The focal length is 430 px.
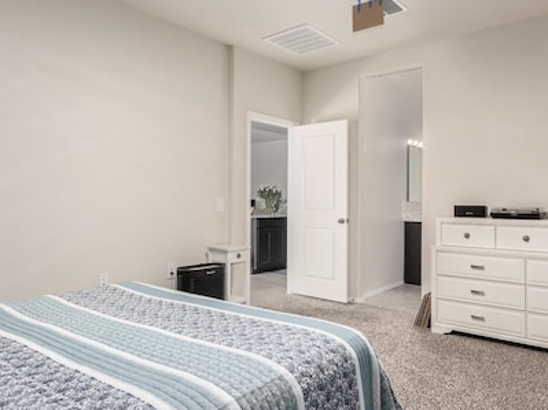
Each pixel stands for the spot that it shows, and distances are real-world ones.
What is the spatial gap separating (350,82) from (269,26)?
127 centimetres

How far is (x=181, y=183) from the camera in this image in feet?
12.9

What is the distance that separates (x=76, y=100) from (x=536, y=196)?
3.68 meters

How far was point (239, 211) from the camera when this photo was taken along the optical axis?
4.38m

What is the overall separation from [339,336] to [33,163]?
252cm

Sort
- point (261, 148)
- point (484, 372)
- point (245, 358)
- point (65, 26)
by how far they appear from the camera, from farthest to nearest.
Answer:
point (261, 148) → point (65, 26) → point (484, 372) → point (245, 358)

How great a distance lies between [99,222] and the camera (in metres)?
3.36

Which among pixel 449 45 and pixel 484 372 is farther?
pixel 449 45

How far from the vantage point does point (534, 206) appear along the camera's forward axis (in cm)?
343

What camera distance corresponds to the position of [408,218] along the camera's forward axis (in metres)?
5.46

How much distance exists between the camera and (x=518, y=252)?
3100 mm

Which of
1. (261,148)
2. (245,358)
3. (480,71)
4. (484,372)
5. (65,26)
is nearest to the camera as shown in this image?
(245,358)

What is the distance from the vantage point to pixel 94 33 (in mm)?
3303

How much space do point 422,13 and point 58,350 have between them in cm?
344

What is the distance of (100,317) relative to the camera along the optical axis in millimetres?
1651

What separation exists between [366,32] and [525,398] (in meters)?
3.12

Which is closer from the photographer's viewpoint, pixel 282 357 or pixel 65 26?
pixel 282 357

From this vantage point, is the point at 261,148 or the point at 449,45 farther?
the point at 261,148

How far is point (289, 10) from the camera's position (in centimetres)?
344

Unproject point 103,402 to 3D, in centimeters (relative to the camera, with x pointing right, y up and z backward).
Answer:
(-37, -44, -98)

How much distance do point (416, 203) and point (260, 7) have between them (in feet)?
10.9

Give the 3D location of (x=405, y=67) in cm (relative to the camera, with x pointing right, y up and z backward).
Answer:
(133, 138, -421)

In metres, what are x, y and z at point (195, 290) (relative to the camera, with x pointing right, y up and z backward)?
(-0.65, -0.71, -3.68)
